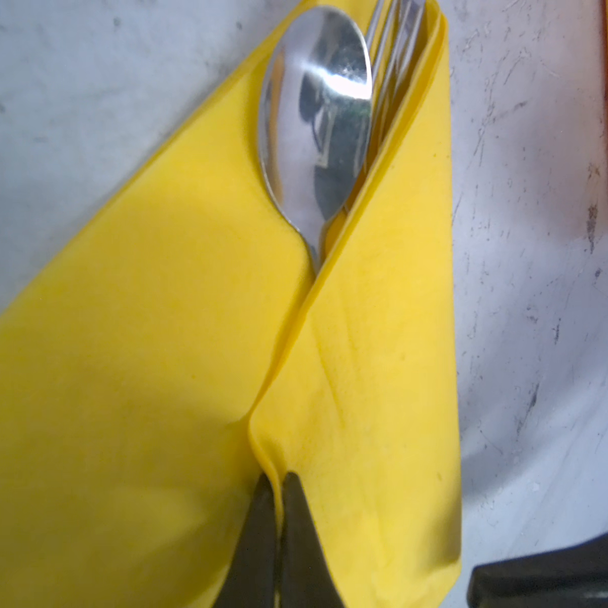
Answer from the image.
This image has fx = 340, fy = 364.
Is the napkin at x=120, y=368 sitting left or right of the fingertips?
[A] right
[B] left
B
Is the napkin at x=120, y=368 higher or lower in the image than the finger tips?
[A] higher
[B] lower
A
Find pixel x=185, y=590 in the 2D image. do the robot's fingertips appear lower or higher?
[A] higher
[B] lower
A
